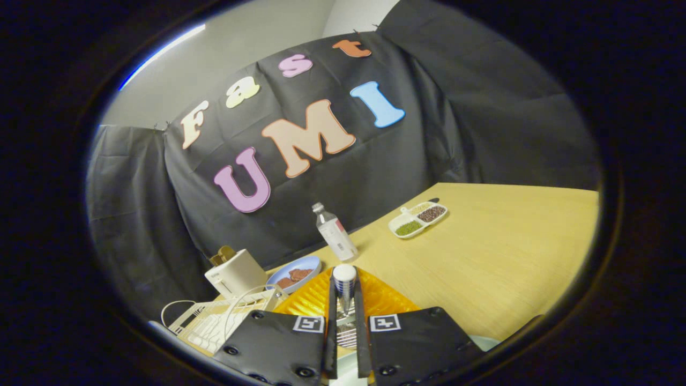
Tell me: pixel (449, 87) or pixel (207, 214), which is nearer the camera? pixel (449, 87)
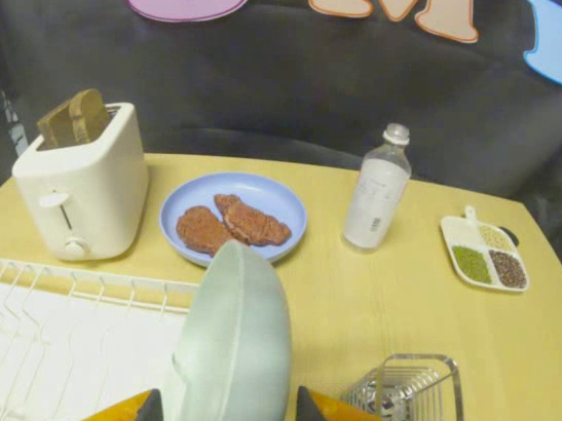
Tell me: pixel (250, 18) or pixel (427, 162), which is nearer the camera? pixel (250, 18)
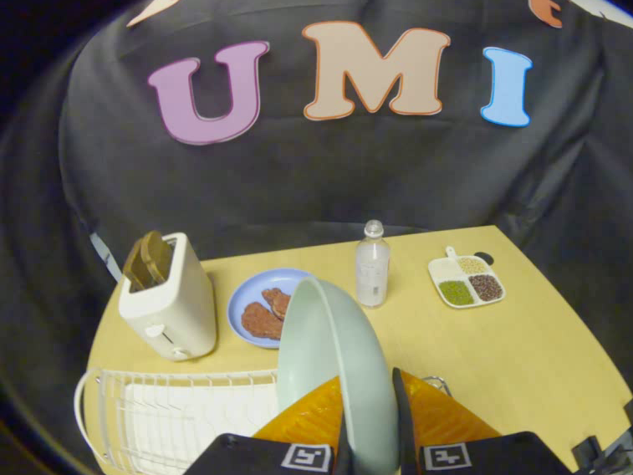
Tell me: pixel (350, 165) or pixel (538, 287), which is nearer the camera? pixel (538, 287)
